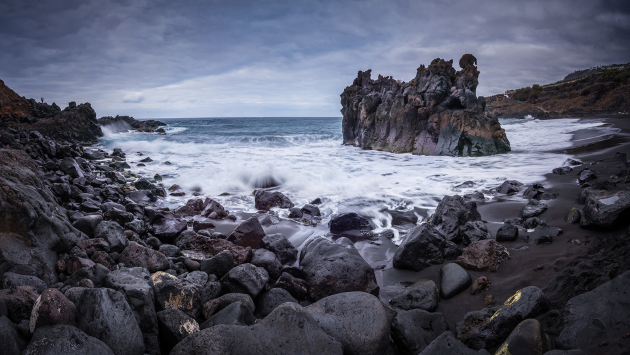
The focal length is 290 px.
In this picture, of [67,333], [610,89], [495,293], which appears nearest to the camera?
[67,333]

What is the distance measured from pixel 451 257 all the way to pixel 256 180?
6.80m

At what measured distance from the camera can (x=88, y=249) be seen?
3.23 metres

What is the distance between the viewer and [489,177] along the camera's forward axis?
909 cm

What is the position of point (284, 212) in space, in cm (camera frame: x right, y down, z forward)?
(-72, 82, 678)

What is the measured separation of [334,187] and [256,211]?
9.68 ft

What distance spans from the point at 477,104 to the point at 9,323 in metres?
17.4

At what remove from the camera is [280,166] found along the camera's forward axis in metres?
11.2

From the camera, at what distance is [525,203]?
18.7ft

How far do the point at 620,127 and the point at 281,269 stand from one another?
81.3ft

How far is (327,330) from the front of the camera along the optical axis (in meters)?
2.39

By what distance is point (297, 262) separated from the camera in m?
4.35

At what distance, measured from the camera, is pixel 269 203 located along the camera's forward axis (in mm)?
7164

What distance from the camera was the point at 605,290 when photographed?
6.99 ft

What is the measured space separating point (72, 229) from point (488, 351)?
445cm

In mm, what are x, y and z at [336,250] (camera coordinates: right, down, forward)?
(282, 977, 3830)

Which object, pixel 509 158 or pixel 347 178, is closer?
pixel 347 178

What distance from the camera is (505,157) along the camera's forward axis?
1274 centimetres

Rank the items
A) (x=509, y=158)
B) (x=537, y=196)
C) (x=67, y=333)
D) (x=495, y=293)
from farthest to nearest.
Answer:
(x=509, y=158) > (x=537, y=196) > (x=495, y=293) > (x=67, y=333)

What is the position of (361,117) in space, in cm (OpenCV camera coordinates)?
(348, -443, 2122)

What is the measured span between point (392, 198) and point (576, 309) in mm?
5202

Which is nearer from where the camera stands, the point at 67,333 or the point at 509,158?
the point at 67,333

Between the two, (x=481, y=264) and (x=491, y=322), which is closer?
(x=491, y=322)
